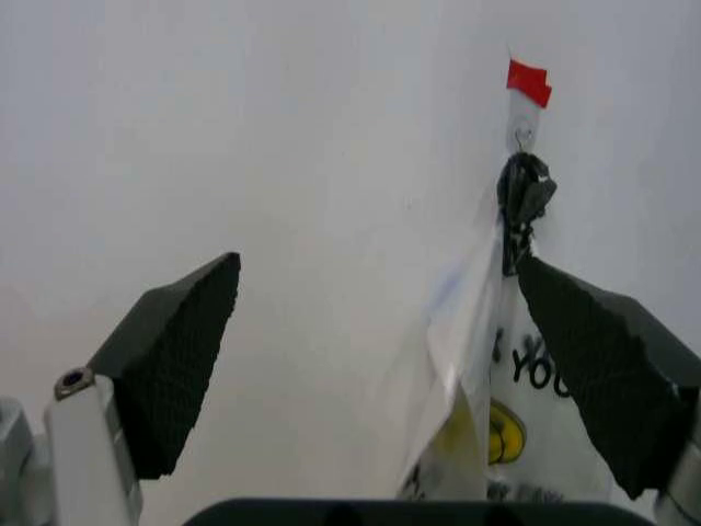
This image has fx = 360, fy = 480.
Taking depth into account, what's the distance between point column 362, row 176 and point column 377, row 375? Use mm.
About 185 mm

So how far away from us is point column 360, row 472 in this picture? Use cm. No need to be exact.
About 46 cm

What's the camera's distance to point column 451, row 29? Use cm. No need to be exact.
About 41 cm

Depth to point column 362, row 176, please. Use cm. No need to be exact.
About 42 cm

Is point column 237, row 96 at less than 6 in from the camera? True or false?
False

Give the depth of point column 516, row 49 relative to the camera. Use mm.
About 428 mm

